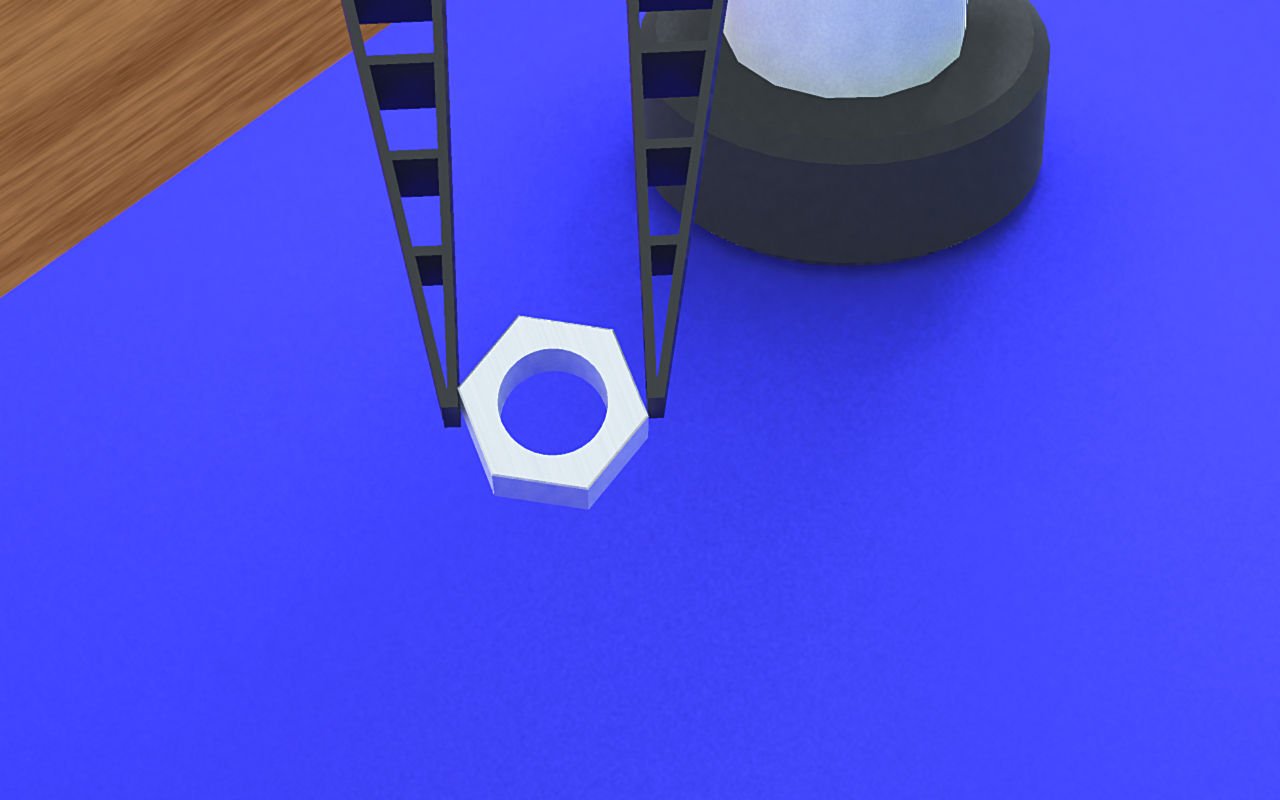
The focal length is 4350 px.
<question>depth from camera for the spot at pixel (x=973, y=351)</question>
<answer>95.3cm</answer>
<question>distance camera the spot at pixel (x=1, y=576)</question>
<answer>89.4cm</answer>
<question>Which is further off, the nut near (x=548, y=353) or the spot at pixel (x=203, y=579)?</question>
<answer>the spot at pixel (x=203, y=579)</answer>
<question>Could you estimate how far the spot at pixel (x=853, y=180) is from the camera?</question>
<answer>95.7cm</answer>
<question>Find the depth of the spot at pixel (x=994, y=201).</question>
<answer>97.8cm</answer>
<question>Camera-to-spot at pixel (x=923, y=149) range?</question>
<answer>95.6cm</answer>
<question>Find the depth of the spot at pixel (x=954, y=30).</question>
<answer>97.2cm</answer>
